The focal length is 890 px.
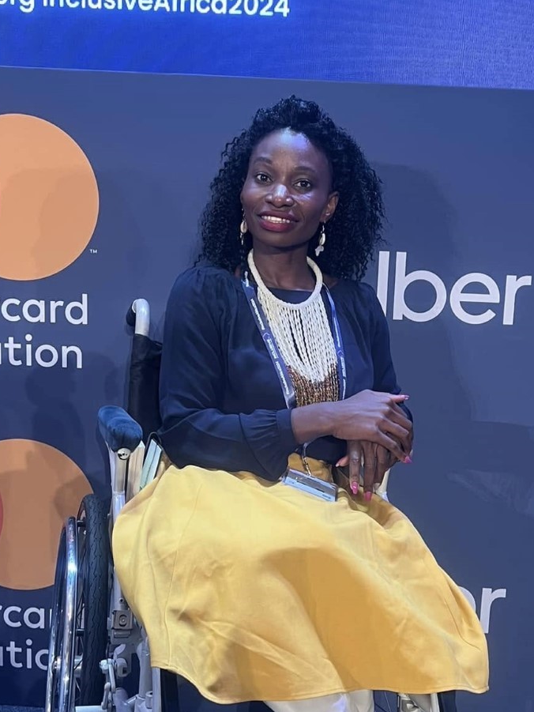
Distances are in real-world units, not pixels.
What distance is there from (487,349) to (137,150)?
1022mm

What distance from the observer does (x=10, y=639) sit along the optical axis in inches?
97.3

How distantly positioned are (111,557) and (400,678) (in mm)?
678

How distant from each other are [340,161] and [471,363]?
0.69 metres

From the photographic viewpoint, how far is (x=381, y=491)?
1803 millimetres

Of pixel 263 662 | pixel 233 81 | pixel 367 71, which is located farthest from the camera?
pixel 367 71

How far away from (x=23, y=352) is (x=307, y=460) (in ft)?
3.15

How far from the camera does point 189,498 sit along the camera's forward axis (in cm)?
157

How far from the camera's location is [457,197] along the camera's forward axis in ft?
7.41

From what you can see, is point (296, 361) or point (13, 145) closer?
point (296, 361)

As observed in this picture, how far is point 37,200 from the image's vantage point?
2291 mm

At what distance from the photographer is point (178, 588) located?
145cm

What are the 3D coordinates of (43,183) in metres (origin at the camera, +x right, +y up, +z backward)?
(-0.55, 0.43, -2.29)

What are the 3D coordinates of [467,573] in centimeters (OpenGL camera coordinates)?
(55, -59, -239)

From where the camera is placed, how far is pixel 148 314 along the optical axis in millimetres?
2076

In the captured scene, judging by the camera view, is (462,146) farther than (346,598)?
Yes

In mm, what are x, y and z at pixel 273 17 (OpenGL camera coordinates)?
(25, 1111, -3006)

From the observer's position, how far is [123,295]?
91.7 inches

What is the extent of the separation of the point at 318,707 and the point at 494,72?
89.5 inches

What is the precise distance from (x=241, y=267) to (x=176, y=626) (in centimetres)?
81

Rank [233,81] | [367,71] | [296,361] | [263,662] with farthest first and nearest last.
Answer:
[367,71], [233,81], [296,361], [263,662]

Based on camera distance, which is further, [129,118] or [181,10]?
[181,10]

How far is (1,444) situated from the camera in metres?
2.39
